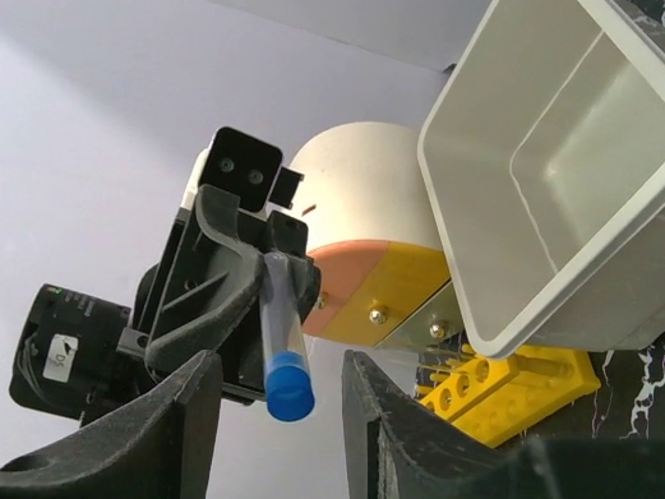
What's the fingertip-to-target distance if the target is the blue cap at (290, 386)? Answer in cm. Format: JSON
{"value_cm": 1.0}
